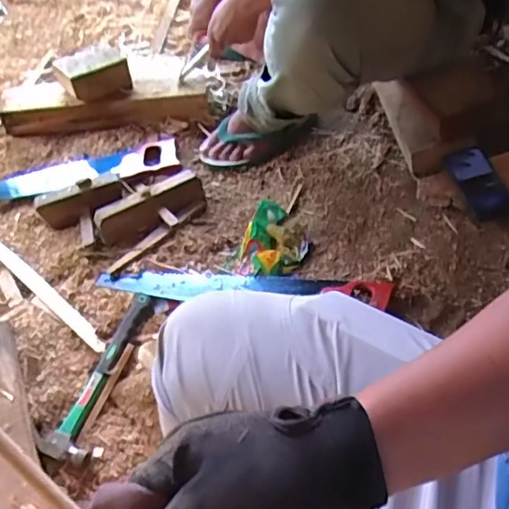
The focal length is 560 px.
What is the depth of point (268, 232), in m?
0.910
